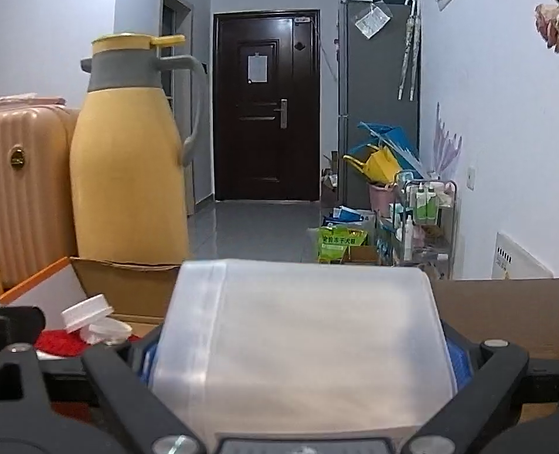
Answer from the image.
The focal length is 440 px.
(1) the depth at the spot at column 304, row 322 in feet? Tell me briefly.
Solution: Depth: 0.4 ft.
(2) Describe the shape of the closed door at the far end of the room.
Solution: The door is a tall, upright rectangle.
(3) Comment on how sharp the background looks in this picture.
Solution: The background is reasonably clear, though fine details such as small print are hard to make out.
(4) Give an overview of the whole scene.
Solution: A gripper holds a whitish, translucent-looking object in the foreground of an indoor room. Behind it are a yellow and grey jug, a pinkish suitcase-like object and an open box. Farther back, a dark door stands beyond a grey floor, with a cart of assorted items on the right.
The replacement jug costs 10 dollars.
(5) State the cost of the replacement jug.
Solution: The replacement jug costs 10 dollars.
